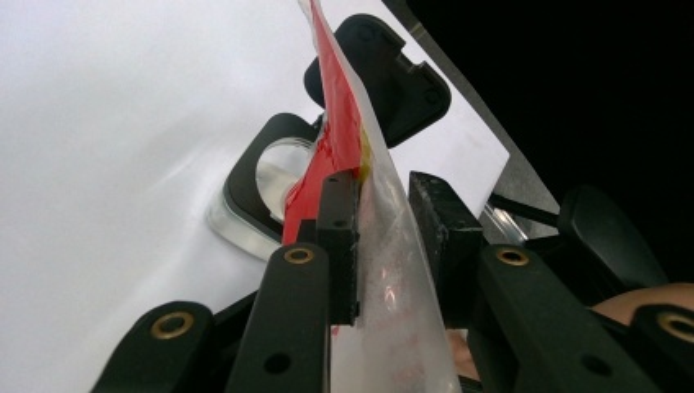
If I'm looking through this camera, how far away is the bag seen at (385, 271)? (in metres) 0.084 m.
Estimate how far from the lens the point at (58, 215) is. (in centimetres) 21.9 cm, roughly.
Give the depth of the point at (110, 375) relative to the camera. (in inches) Approximately 2.0 in.
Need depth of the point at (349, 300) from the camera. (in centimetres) It's about 8.3 cm away.
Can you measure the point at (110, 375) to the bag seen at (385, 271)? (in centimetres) It's about 5.5 cm.
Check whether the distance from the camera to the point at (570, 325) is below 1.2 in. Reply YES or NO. NO
